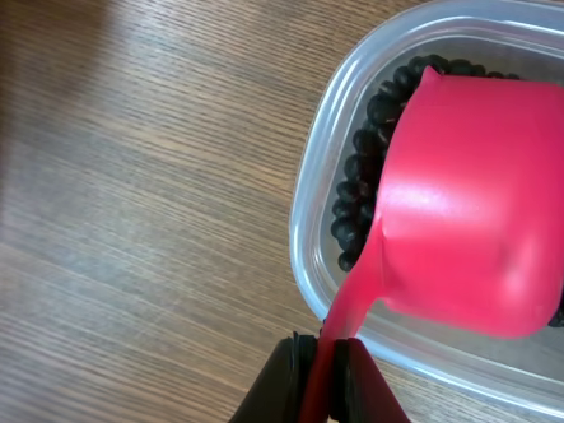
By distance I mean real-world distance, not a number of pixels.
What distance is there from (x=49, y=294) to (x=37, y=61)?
13.4 cm

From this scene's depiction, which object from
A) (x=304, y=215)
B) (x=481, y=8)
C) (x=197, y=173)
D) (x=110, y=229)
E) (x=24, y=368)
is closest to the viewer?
(x=481, y=8)

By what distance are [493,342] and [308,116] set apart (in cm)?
15.0

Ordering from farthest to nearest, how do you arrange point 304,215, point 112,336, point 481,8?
point 112,336, point 304,215, point 481,8

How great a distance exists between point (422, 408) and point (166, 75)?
224 mm

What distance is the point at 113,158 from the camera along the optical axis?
8.87 inches

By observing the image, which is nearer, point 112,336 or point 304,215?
point 304,215

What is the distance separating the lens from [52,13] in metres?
0.21

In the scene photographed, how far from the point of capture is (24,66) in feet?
0.73

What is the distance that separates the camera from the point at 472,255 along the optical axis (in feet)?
0.38

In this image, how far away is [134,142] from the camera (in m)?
0.22

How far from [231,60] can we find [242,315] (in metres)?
0.14

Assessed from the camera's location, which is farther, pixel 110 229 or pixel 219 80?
pixel 110 229

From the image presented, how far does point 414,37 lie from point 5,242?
0.25 meters

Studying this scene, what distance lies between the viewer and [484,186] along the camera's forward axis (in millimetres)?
112

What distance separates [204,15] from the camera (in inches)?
7.63

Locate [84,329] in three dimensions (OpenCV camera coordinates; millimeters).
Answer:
(-119, 72, 263)

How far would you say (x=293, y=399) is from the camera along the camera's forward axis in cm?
7.0

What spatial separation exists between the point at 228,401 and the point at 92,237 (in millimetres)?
126

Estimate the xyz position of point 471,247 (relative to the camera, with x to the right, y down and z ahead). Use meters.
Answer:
(0.055, 0.010, 0.114)

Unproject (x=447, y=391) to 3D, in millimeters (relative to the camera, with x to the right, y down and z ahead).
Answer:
(92, 100, 221)

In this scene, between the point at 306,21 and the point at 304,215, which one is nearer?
the point at 304,215

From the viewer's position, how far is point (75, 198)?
0.24m
